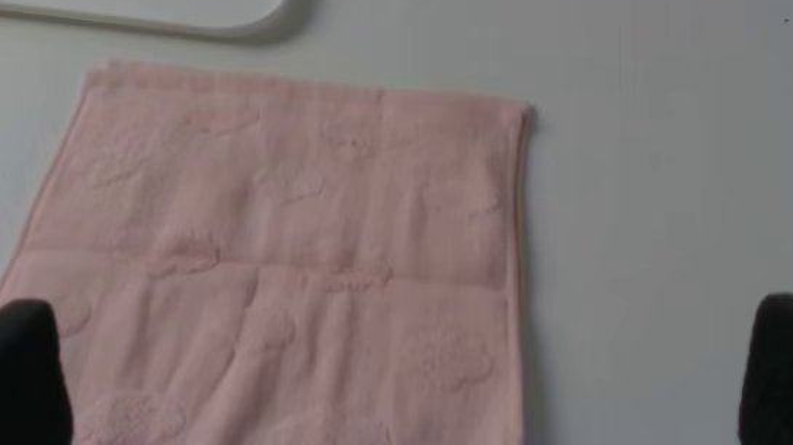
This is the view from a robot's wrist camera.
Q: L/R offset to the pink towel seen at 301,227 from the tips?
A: left by 3.7 centimetres
